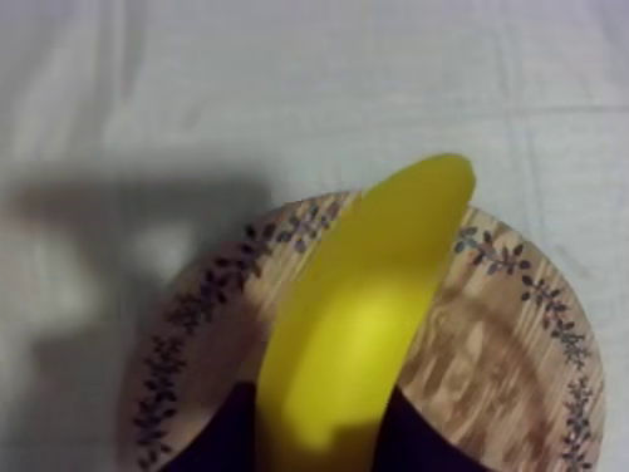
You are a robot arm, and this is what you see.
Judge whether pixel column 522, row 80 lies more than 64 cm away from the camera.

nope

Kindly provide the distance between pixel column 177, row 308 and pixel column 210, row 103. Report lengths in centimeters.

It's about 13.0 cm.

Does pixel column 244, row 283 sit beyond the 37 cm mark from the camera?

nope

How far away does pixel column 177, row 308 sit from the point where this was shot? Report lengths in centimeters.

Close to 28.2 cm.

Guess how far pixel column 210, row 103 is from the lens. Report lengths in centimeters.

29.8 cm.

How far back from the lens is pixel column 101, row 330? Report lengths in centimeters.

Pixel column 101, row 330 sits about 28.4 cm away.

